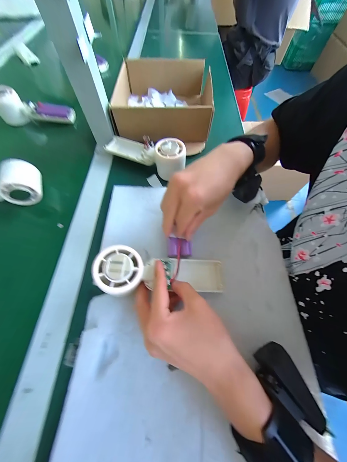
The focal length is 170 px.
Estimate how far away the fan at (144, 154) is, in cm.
32.6
